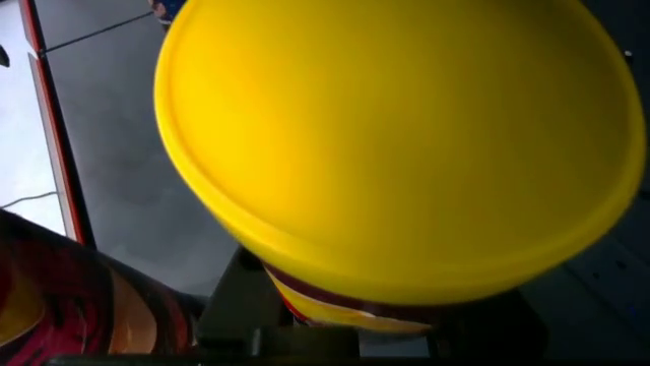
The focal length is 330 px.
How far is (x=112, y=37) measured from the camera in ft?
1.281

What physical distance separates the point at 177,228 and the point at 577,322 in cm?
28.4

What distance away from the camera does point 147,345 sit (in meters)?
0.154

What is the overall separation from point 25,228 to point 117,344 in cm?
5.7

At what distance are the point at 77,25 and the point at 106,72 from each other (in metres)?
0.114

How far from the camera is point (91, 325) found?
0.125 m

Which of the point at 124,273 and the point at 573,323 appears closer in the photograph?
the point at 124,273

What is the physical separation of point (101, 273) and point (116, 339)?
0.090ft

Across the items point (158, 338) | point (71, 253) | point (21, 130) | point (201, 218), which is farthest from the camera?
point (21, 130)

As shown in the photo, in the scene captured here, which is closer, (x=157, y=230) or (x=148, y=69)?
(x=157, y=230)

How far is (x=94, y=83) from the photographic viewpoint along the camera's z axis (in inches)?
13.70

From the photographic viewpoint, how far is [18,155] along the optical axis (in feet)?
1.019

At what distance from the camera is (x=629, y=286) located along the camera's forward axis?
200 millimetres

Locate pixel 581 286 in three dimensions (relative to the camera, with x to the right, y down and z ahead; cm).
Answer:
(17.3, 6.8, 22.2)

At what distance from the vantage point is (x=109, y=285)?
0.465 feet

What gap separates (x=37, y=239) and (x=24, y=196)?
0.230 meters

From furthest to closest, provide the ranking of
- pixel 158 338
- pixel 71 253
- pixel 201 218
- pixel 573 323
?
pixel 201 218
pixel 573 323
pixel 158 338
pixel 71 253

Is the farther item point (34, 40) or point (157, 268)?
point (34, 40)

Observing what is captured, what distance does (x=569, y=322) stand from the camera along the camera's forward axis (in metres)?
0.211

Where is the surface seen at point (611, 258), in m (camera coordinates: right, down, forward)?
(0.176, 0.045, 0.202)

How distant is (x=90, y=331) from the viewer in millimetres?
123

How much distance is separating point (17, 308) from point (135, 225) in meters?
0.170

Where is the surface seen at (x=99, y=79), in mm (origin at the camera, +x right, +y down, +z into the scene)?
(-239, -112, 352)
